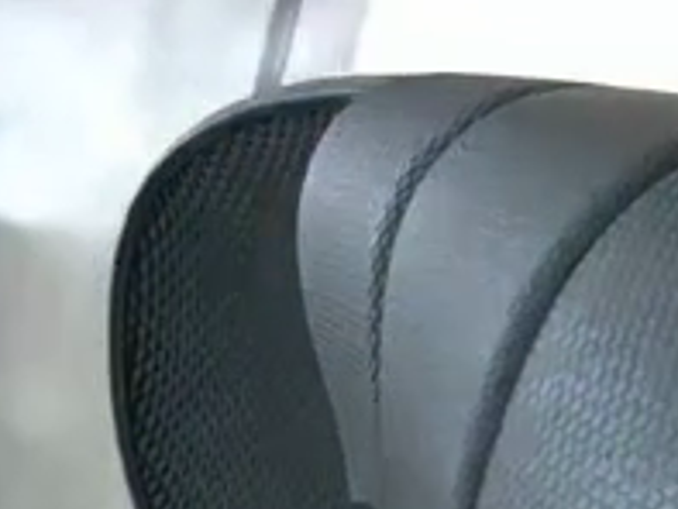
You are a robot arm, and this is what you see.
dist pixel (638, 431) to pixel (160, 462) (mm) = 74
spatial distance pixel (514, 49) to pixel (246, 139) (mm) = 241
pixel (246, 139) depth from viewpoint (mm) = 134
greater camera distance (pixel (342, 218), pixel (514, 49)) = pixel (514, 49)
